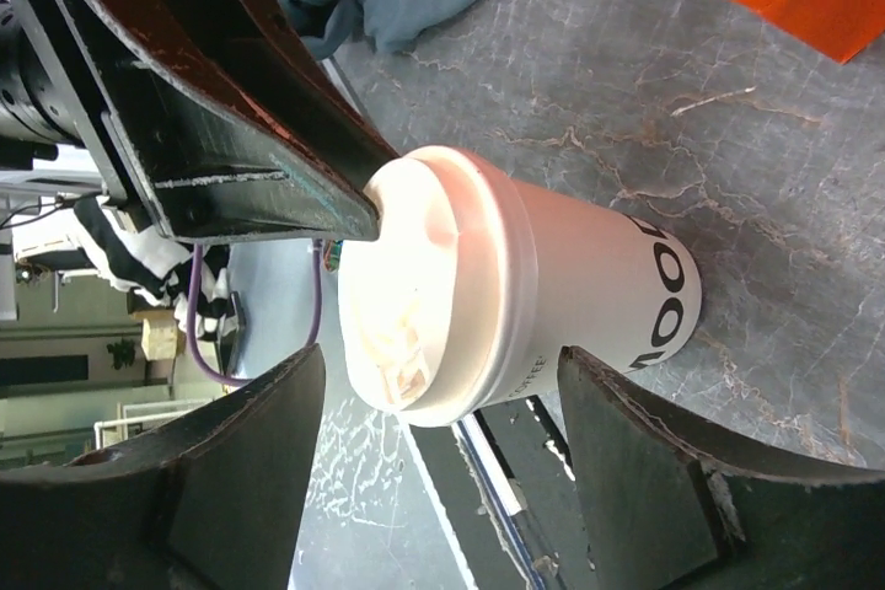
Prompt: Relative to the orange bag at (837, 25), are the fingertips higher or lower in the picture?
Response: The fingertips are lower in the picture.

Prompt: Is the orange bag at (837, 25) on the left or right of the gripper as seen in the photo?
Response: I'd say right.

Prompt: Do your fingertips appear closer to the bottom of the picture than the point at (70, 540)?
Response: No.

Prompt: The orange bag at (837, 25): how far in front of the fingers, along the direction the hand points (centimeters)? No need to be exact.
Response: It's 8 cm.

